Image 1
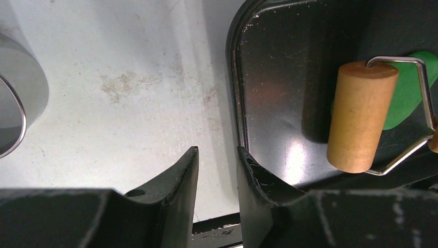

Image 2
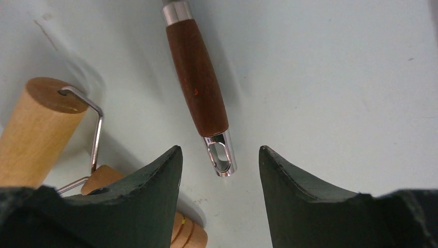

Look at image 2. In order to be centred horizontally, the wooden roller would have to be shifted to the right.
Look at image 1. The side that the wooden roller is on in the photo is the right.
